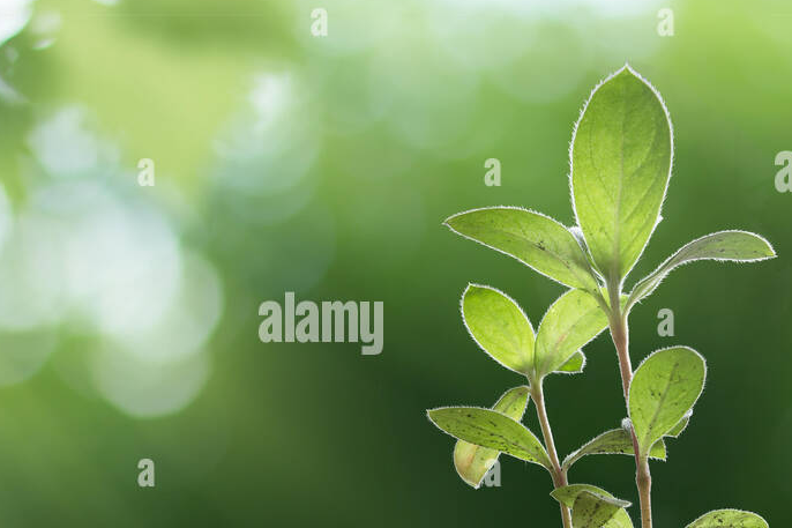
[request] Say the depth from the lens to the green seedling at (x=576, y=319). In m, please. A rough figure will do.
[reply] 0.20 meters.
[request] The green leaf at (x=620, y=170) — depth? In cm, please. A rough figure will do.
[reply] 18 centimeters.
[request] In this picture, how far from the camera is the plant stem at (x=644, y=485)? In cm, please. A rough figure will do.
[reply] 18 centimeters.
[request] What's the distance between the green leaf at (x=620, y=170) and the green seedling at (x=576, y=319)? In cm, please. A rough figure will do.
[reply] 3 centimeters.
